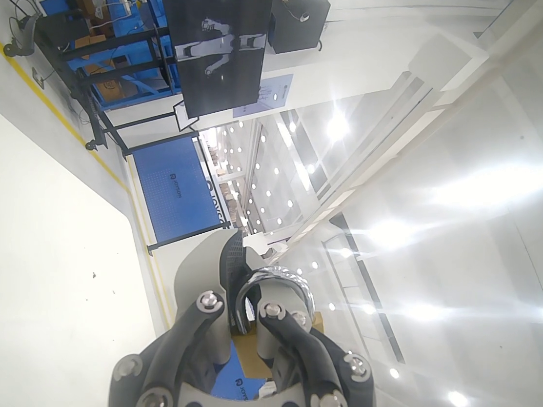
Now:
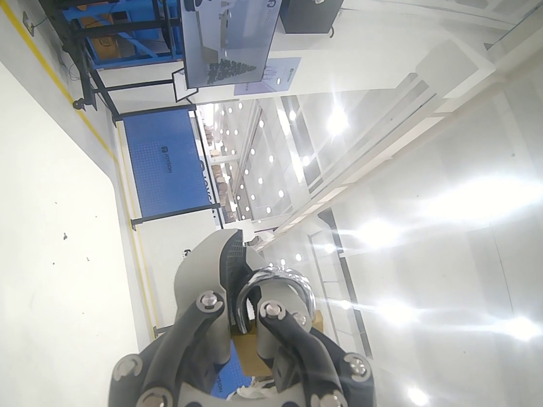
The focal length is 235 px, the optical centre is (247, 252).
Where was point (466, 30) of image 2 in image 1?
[454, 22]
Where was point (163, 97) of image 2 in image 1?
[167, 128]
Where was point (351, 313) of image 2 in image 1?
[376, 317]
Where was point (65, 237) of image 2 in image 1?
[90, 272]
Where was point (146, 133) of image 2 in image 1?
[154, 163]
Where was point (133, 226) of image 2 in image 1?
[150, 252]
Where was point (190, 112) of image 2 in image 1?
[193, 138]
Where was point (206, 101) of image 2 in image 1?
[207, 126]
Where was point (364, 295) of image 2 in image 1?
[387, 298]
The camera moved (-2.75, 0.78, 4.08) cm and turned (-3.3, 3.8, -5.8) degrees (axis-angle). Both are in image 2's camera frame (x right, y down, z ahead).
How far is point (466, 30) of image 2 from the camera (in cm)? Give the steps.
In image 1: (454, 22)
Lens distortion: too large to triangulate
Depth ≈ 322.5 cm
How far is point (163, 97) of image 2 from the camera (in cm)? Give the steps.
In image 1: (167, 128)
Lens distortion: small
Corrected for the turn = (167, 128) rotated by (3.3, -3.8, 5.8) degrees = (161, 98)
Disparity in x = 161 - 163 = -2 px, too small to triangulate
Depth ≈ 305.6 cm
